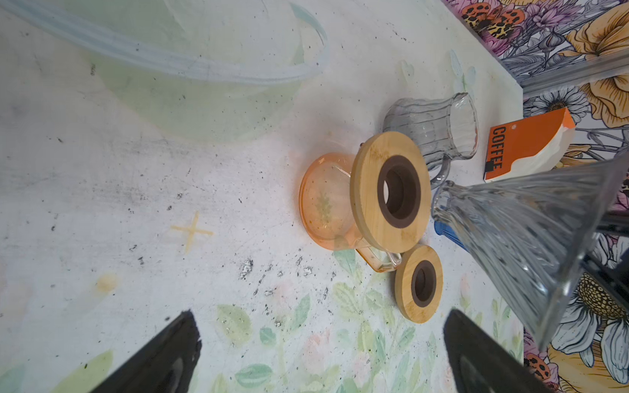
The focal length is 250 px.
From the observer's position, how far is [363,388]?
330mm

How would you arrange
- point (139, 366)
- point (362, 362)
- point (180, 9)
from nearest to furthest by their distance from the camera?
1. point (139, 366)
2. point (180, 9)
3. point (362, 362)

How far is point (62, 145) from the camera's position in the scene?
0.178m

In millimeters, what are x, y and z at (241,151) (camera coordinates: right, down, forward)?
(-70, -41, 245)

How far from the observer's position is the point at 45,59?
0.173 meters

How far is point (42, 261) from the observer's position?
6.84 inches

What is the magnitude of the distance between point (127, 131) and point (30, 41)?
72 mm

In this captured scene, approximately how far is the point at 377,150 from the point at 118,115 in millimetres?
201

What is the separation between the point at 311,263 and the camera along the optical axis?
0.288m

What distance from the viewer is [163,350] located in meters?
0.078

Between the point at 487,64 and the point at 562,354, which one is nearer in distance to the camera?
the point at 487,64

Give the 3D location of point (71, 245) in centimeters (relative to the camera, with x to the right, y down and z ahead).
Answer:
(-16.6, 3.1, 18.1)

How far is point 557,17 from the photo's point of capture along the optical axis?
1.648 feet

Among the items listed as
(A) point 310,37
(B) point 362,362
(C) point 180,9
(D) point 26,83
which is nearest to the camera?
(D) point 26,83

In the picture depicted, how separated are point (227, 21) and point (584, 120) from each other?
882 mm

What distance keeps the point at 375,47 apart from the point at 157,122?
297mm

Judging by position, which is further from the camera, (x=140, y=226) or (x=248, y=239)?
(x=248, y=239)

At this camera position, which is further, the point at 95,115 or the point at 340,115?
the point at 340,115

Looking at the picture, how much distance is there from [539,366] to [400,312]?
0.624m

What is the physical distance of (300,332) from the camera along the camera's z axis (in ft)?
0.915

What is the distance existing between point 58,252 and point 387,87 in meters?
0.385

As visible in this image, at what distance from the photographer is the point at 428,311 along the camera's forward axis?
36.5cm

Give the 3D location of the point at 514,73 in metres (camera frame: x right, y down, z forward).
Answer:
(0.579, -0.334, 0.696)
